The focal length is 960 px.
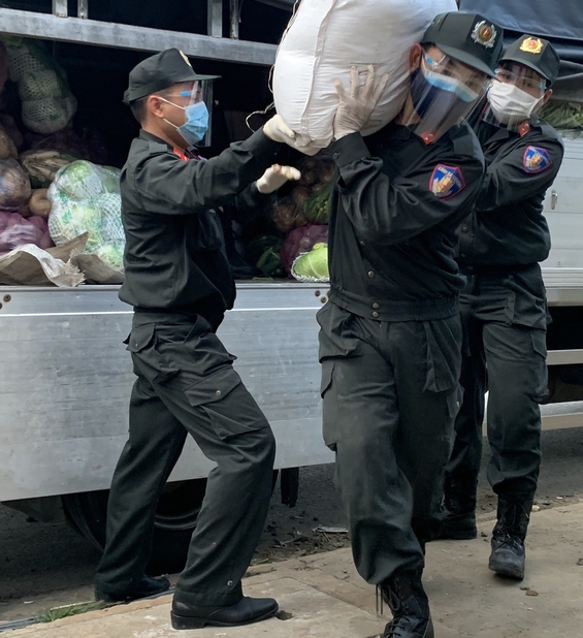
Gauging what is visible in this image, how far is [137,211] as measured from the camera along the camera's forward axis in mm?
3259

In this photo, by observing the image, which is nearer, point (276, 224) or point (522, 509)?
point (522, 509)

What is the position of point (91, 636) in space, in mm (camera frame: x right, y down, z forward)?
(-638, 1012, 3073)

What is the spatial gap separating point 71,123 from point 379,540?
2.72 m

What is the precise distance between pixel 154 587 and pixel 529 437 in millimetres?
1581

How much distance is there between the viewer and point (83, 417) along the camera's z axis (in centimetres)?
367

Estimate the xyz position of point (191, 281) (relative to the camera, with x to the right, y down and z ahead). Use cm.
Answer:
(-34, -13, 327)

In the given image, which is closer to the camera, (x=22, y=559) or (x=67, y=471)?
(x=67, y=471)

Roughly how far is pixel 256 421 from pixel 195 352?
1.05ft

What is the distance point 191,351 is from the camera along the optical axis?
3260mm

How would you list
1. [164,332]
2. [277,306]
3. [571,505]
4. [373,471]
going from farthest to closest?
1. [571,505]
2. [277,306]
3. [164,332]
4. [373,471]

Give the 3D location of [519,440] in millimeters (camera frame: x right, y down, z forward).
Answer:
(903, 480, 3775)

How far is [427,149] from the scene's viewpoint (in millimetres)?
2792

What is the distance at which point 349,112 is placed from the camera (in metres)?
2.70

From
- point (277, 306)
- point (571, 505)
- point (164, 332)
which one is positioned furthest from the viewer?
point (571, 505)

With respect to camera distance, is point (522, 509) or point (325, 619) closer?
point (325, 619)

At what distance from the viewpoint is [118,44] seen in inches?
143

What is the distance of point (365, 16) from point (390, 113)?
290mm

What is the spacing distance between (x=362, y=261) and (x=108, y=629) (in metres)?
1.45

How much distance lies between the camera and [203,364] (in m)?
3.24

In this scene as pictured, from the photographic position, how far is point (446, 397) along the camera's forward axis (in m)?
2.93

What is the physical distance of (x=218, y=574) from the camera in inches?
124

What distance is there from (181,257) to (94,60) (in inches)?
71.1
